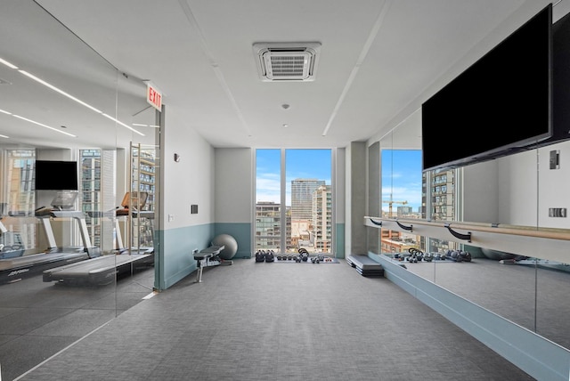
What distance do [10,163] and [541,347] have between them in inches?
167

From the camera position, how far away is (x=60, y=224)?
269 cm

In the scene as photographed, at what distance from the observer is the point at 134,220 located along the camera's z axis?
484cm

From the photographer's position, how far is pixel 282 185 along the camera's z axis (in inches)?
315

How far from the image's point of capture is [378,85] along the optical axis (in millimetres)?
3850

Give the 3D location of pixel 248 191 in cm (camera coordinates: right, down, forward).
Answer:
(-97, 4, 790)

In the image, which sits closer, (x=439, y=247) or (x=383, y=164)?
(x=439, y=247)

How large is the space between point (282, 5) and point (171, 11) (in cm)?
90

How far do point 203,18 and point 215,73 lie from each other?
103 cm

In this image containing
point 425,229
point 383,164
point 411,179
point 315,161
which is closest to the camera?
point 425,229

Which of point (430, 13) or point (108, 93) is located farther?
point (108, 93)

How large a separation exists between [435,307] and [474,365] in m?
1.35

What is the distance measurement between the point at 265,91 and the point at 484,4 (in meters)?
2.49

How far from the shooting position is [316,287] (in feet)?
15.6

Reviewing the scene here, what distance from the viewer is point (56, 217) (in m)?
2.66

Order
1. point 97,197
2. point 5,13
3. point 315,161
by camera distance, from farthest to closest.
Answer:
point 315,161 > point 97,197 > point 5,13

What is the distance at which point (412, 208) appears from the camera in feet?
15.0

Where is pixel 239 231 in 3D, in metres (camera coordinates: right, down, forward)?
(-1.22, 1.10, 7.82)

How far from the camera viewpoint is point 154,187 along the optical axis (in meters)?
4.62

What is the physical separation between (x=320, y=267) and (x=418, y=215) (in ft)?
9.07

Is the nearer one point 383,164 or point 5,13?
point 5,13

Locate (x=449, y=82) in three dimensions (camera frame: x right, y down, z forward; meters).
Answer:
(1.84, -1.21, 3.29)

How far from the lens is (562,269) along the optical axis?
2.03 m
